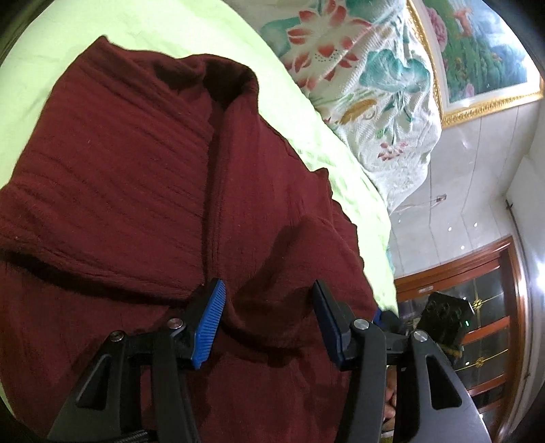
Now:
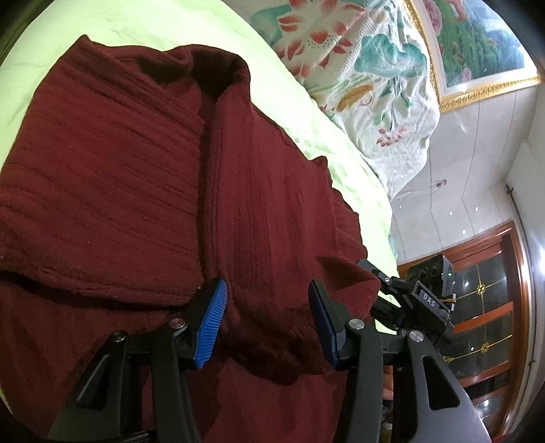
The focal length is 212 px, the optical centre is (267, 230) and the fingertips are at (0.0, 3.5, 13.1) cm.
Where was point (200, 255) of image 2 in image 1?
[203, 254]
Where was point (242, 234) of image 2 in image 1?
[244, 238]
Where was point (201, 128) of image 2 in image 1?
[211, 136]
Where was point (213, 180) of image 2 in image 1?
[219, 184]
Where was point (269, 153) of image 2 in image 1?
[273, 163]
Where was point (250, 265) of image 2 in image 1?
[250, 268]
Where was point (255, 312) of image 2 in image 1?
[253, 313]
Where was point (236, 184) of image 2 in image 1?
[241, 189]
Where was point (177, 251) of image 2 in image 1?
[182, 248]
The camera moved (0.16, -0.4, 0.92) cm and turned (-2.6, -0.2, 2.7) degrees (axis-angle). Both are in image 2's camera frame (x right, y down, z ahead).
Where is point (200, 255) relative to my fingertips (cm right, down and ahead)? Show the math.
Same point in image 1: (203, 254)
Lens distortion: small
Without the rotation = (203, 254) rotated by (2.6, 0.2, -2.7) degrees = (205, 247)
Parallax in y = 247 - 255 = -8 px, too small to triangulate
Depth ≈ 12.4 cm
Right of the camera ≈ -4.1 cm
Down from the camera ≈ 1.5 cm
Offset = (right, down, depth) - fingertips = (-4.1, 1.5, 12.4) - (0.0, 3.5, 13.1) = (-4.1, -2.0, -0.7) cm
Between the fingers? no
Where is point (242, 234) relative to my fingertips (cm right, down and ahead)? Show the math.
Same point in image 1: (244, 238)
Lens distortion: small
Without the rotation = (244, 238) rotated by (2.6, 0.2, -2.7) degrees = (245, 229)
Parallax in y = 229 - 234 = -5 px, too small to triangulate
Depth ≈ 14.0 cm
Right of the camera = (x - centre x) * depth / focal length = (242 - 267) * 14.0 / 212 = -1.7 cm
Down from the camera = (y - centre y) * depth / focal length = (234 - 230) * 14.0 / 212 = 0.3 cm
Offset = (right, down, depth) - fingertips = (-1.7, 0.3, 14.0) - (0.0, 3.5, 13.1) = (-1.7, -3.2, 0.9) cm
Between the fingers? no
